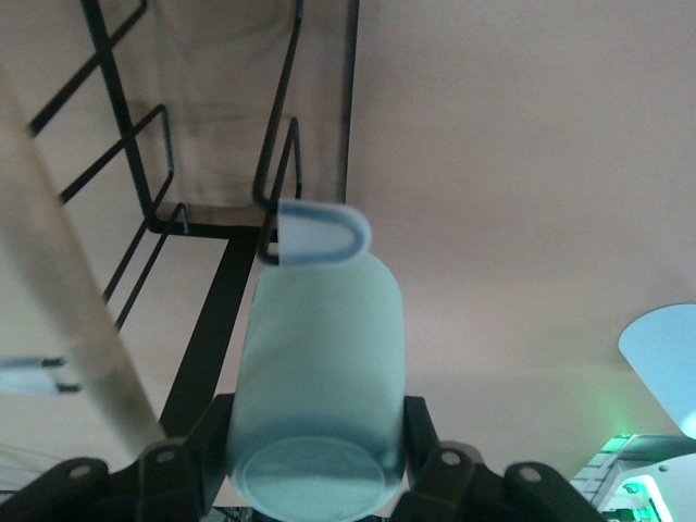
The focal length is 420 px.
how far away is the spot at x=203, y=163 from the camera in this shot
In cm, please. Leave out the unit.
26.1

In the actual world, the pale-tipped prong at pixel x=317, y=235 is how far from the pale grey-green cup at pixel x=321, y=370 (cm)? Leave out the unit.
4.7

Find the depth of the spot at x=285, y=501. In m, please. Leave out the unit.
0.135

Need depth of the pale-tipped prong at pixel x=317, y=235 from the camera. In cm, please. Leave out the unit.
10.9

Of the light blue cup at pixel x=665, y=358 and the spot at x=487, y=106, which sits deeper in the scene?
light blue cup at pixel x=665, y=358

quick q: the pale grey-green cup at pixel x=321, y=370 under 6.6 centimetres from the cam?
No.

